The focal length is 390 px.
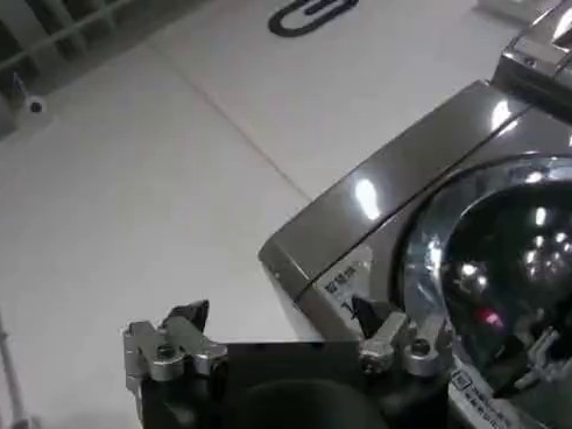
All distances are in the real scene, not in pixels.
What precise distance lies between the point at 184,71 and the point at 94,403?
1857 millimetres

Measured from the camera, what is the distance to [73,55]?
265.4 cm

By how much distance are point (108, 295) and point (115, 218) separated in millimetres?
400

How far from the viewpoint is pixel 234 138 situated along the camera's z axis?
1.999 m

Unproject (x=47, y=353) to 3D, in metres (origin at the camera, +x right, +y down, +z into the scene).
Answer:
(-1.010, 0.588, 1.557)

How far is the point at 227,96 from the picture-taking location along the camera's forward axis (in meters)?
2.169

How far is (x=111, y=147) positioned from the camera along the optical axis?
2.118 m

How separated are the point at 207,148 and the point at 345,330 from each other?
1.518 meters

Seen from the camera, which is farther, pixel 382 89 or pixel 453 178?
pixel 382 89

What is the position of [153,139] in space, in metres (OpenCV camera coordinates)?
(-0.736, -0.415, 2.094)

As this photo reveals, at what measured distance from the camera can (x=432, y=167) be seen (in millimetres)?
781

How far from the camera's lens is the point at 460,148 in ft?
2.590

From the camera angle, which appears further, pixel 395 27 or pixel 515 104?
pixel 395 27

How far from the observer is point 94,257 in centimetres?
176.3

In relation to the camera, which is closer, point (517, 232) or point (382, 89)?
point (517, 232)

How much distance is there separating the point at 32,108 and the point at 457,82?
8.247 ft

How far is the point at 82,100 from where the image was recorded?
2.375m

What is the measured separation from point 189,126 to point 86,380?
133.0cm

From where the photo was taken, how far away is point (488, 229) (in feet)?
2.411

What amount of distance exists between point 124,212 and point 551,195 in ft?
5.671

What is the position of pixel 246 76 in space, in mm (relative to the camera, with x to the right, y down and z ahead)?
(-232, -800, 2228)
